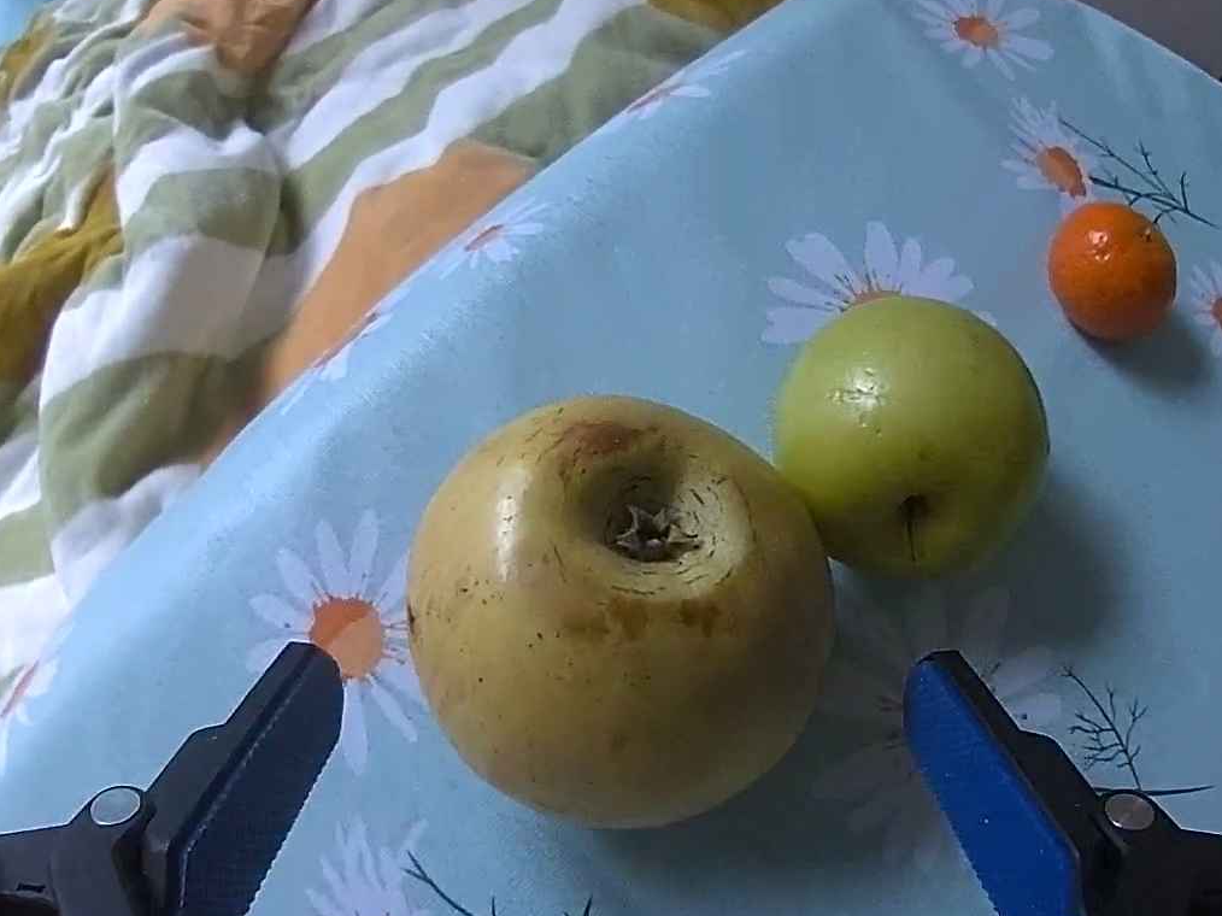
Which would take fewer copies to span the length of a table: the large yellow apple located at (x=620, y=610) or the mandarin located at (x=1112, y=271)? the large yellow apple
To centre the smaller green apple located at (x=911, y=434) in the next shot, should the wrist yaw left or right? right
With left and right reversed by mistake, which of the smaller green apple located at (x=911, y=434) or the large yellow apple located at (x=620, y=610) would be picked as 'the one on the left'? the smaller green apple
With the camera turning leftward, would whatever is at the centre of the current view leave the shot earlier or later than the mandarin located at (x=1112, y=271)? later
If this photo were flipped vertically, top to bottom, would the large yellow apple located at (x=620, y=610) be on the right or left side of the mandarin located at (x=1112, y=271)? left
